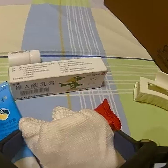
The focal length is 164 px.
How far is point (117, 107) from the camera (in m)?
0.22
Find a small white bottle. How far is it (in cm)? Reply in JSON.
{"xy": [23, 57], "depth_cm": 21.9}
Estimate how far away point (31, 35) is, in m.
0.28
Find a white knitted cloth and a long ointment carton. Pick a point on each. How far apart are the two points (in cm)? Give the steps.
White knitted cloth: pixel (71, 146), depth ≈ 12.8 cm
Long ointment carton: pixel (57, 78), depth ≈ 19.4 cm
Difference across the image ≈ 6.2 cm
Depth difference = 19.4 - 12.8 = 6.6 cm
Distance = √(difference across the image² + depth difference²) = √(6.2² + 6.6²) = 9.1 cm
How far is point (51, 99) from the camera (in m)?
0.21
